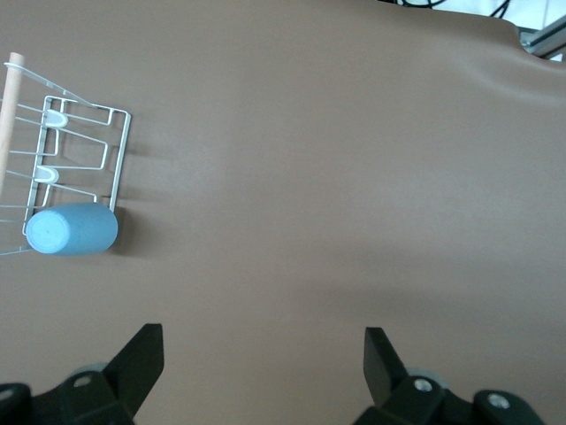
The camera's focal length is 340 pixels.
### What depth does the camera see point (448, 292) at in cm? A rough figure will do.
60 centimeters

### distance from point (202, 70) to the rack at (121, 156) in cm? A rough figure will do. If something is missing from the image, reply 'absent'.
19 centimeters

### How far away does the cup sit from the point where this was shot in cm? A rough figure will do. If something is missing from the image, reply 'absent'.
42 centimeters

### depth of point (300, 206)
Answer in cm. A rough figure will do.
58 centimeters

